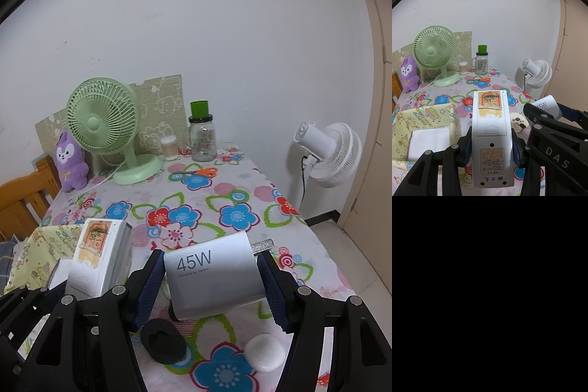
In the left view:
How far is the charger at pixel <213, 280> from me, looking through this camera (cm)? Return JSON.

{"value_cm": 9.8}

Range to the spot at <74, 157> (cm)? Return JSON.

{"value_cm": 52.9}

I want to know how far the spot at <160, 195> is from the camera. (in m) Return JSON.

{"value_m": 0.463}

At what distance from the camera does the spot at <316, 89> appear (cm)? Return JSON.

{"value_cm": 59.7}

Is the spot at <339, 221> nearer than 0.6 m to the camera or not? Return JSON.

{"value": false}

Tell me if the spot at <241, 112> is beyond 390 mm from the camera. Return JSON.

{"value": true}

